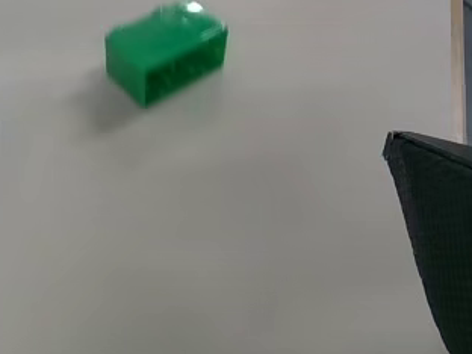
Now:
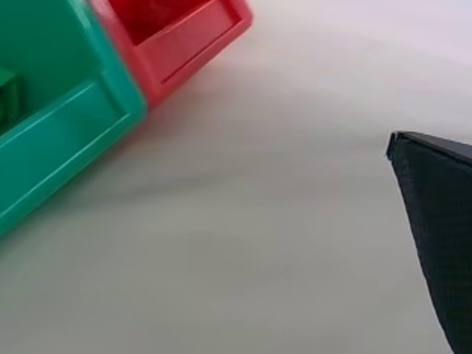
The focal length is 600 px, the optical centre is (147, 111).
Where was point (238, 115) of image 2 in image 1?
out of view
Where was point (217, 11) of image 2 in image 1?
out of view
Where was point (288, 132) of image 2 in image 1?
out of view
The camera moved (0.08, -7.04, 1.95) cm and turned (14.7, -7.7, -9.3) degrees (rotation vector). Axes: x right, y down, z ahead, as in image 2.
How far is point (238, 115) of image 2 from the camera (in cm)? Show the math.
Match in image 1: out of view, so can't triangulate
Estimated depth ~ 31.8 cm
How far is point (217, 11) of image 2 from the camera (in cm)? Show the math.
Match in image 1: out of view, so can't triangulate
Estimated depth ~ 34.1 cm
